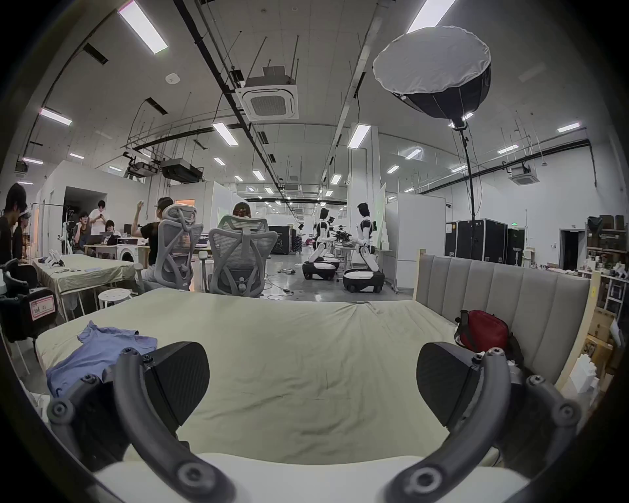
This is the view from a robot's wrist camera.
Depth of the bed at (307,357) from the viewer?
roughly 0.60 m
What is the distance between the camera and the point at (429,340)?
roughly 0.66 m
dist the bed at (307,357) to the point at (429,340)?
roughly 0.53 m
